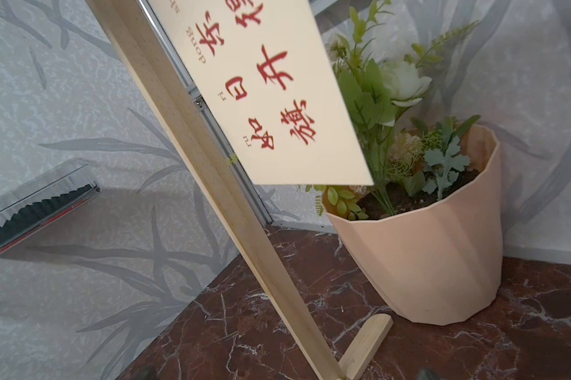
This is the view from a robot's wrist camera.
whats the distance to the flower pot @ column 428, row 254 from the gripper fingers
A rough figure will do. 25 cm
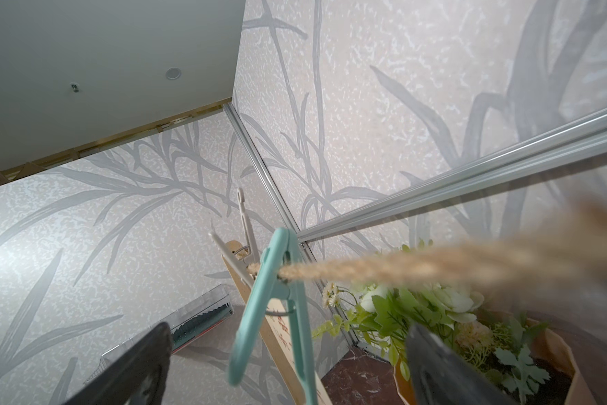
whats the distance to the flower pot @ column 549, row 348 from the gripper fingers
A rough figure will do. 39 cm
